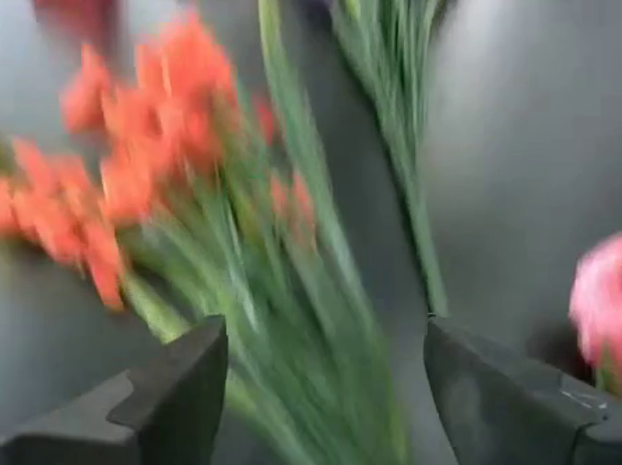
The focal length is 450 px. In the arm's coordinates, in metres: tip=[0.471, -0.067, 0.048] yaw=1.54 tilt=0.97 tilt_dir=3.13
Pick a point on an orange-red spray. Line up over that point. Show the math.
Orange-red spray: pixel (136, 133)
Spot straight below the gripper: (322, 397)
Error right in the picture ≈ -0.070 m
Error up in the picture ≈ 0.095 m
Picture right, in the arm's axes = (cos(yaw), sin(yaw)) = (cos(1.54), sin(1.54)) = (0.031, 1.000)
Picture up, in the arm's axes = (-sin(yaw), cos(yaw)) = (-1.000, 0.031)
Move = error right * picture right + error up * picture up = -0.070 * (0.031, 1.000) + 0.095 * (-1.000, 0.031) = (-0.097, -0.067) m
New position = tip + move = (0.471, -0.067) + (-0.097, -0.067) = (0.374, -0.134) m
Length of the move = sqrt((-0.097)^2 + (-0.067)^2) = 0.118 m
Lined up before moving (within 0.02 m)? 0.118 >= 0.02, so no
